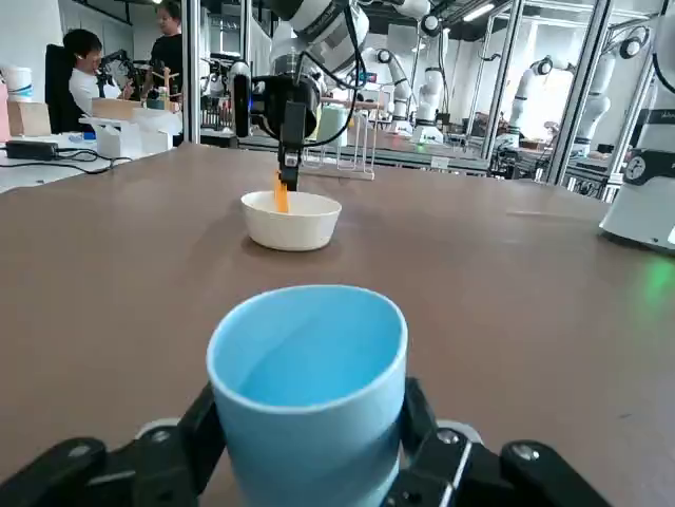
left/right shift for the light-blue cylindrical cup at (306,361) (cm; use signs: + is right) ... -0.6
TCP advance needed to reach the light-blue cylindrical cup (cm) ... 1.8
